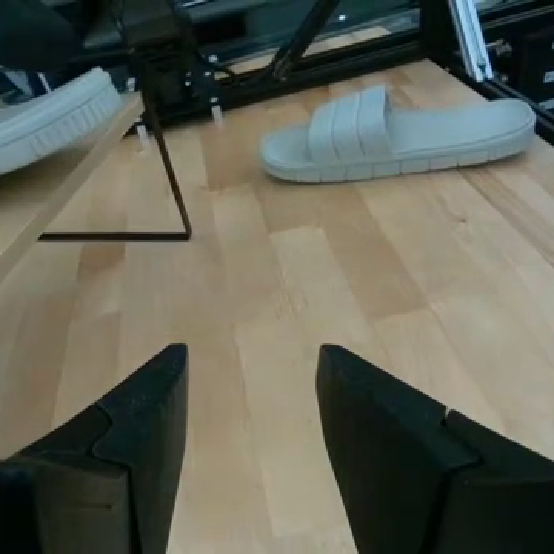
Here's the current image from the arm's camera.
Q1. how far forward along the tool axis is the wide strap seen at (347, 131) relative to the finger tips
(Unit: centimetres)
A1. Roughly 38.4 centimetres.

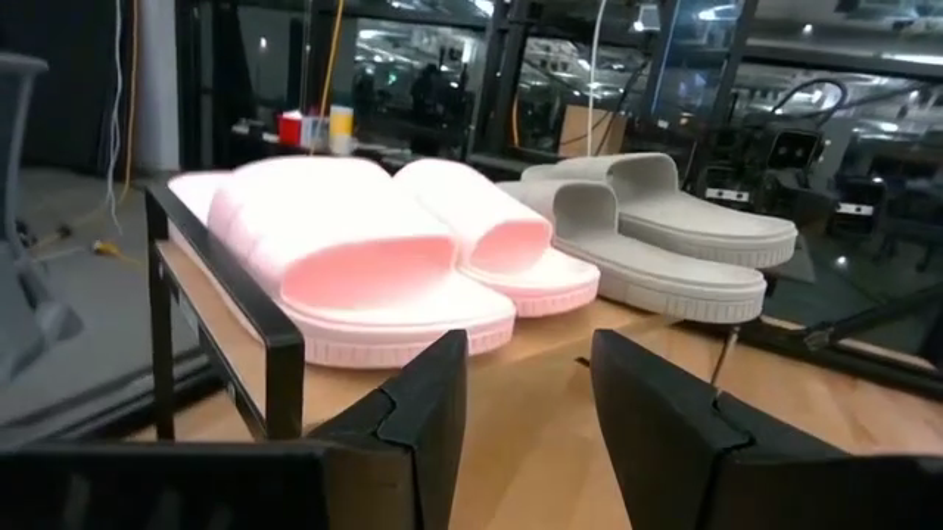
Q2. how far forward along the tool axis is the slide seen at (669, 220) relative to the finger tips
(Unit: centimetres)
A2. Roughly 27.2 centimetres.

